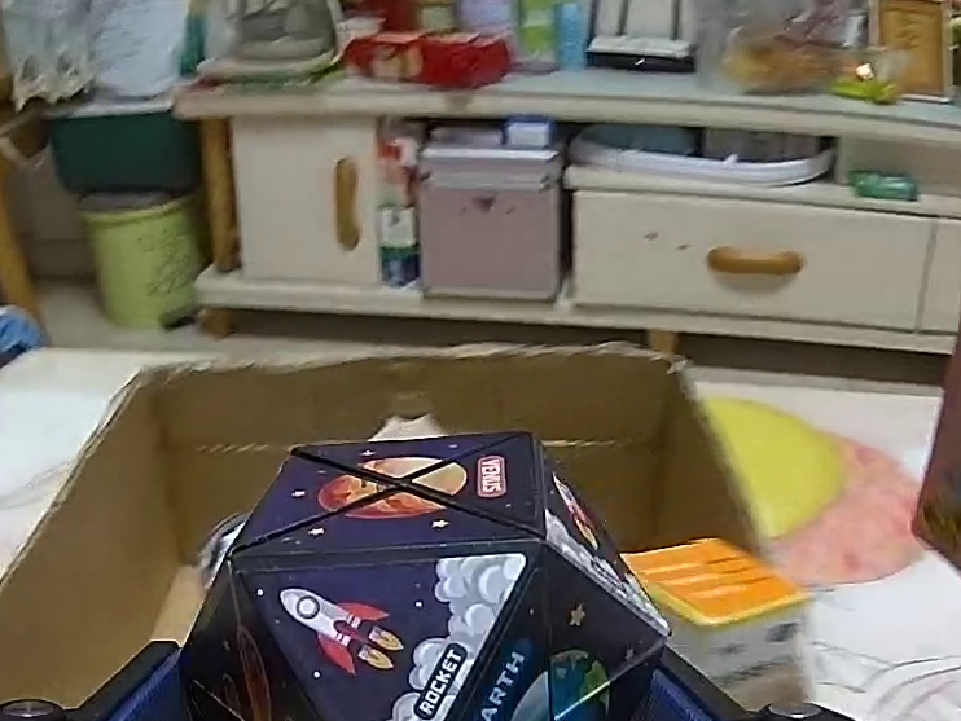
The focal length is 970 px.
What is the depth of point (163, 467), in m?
0.360
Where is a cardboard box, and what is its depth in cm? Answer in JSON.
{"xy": [191, 447], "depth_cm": 35.7}
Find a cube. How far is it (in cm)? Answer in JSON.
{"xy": [421, 651], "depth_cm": 12.0}
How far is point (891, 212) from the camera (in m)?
1.154
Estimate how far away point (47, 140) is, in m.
1.464
